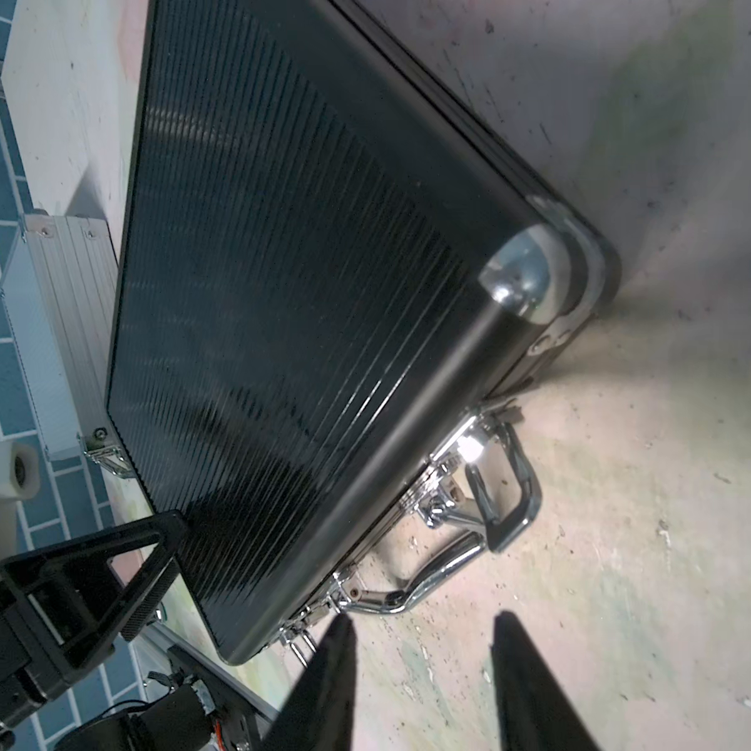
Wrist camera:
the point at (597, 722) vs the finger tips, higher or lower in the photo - Lower
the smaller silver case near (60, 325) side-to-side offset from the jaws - Left: 316 mm
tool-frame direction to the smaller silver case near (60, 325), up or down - Down
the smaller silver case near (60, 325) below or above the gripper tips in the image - Above
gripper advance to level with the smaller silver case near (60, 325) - 292 mm
